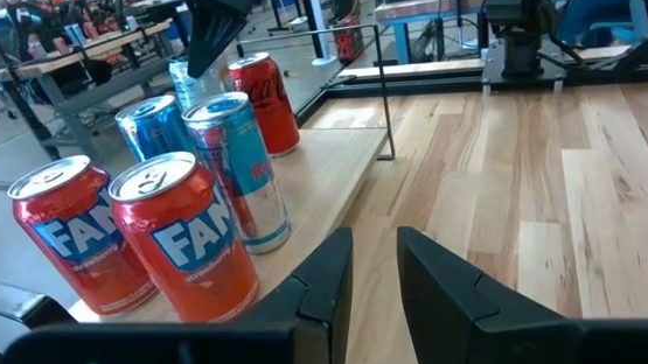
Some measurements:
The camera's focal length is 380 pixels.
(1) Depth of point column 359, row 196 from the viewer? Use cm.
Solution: approximately 46.2 cm
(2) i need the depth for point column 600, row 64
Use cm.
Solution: approximately 56.7 cm
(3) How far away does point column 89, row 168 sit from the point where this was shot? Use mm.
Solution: approximately 285 mm
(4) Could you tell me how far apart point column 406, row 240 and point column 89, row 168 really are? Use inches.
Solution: approximately 10.7 in
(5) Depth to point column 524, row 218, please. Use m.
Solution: approximately 0.363 m
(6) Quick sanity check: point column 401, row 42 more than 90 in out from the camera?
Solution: no
